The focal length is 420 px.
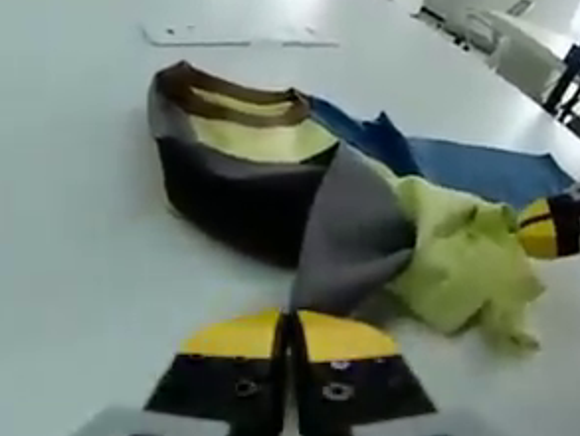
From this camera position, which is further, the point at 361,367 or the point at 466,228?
the point at 466,228

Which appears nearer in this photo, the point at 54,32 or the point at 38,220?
the point at 38,220

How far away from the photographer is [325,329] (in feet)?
0.363

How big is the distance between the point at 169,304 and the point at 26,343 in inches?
3.23

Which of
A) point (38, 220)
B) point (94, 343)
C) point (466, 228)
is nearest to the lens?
point (94, 343)

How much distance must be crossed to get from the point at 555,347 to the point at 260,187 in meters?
0.274

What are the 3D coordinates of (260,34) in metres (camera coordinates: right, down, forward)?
(-0.039, -0.238, 0.509)

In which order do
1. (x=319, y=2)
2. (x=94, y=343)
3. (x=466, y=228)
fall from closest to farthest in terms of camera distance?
(x=94, y=343)
(x=466, y=228)
(x=319, y=2)

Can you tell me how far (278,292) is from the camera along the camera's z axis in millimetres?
251

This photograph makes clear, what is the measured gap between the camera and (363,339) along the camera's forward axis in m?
0.104

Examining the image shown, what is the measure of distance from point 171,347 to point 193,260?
0.196 ft

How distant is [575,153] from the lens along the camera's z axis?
644mm

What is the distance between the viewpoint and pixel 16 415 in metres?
0.147

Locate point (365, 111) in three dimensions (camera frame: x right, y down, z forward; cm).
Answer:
(8.5, -11.7, 45.3)

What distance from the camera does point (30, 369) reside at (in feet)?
0.540

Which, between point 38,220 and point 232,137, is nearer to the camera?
point 38,220

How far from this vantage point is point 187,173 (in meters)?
0.253

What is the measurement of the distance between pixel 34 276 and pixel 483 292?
275 millimetres

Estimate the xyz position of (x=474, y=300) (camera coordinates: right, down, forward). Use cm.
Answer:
(12.1, 5.9, 25.8)

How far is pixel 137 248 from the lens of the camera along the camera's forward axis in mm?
237

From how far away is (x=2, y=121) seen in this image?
0.255 meters

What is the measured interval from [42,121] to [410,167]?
0.322 m

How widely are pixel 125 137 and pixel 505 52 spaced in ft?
8.943
